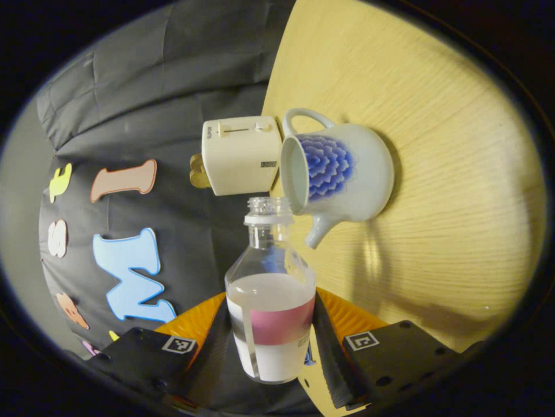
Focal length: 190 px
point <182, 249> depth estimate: 0.490 m
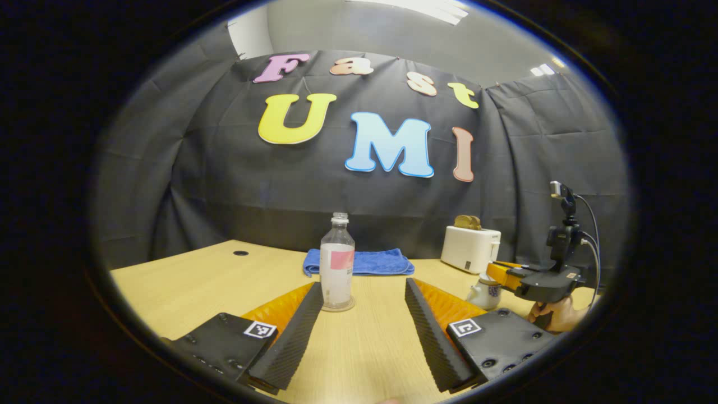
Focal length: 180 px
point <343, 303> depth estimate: 0.312 m
